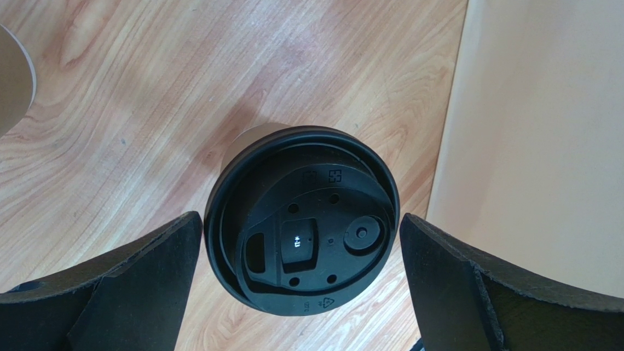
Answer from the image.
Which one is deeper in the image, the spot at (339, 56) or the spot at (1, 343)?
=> spot at (339, 56)
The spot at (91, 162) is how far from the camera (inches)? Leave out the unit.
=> 8.0
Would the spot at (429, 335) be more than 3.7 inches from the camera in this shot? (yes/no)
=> Yes
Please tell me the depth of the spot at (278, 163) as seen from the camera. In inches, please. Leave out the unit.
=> 4.8
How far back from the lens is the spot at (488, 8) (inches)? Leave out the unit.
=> 10.0
